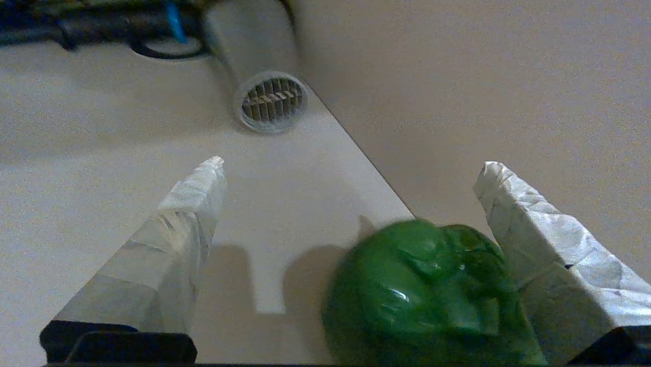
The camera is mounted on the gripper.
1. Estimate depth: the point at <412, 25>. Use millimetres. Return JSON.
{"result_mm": 204}
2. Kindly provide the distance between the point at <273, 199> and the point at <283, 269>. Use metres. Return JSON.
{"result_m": 0.054}
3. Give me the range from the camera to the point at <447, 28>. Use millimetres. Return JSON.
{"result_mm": 185}
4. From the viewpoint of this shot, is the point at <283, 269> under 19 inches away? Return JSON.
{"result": true}
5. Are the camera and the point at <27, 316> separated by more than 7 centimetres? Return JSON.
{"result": true}
